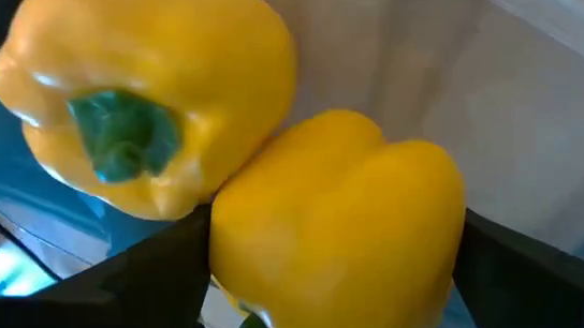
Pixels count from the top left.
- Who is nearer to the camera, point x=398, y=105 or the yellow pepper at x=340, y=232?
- The yellow pepper at x=340, y=232.
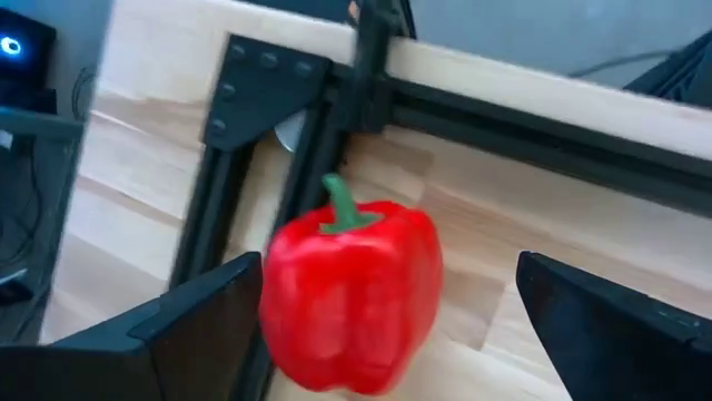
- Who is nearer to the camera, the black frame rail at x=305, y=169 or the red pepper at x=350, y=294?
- The red pepper.
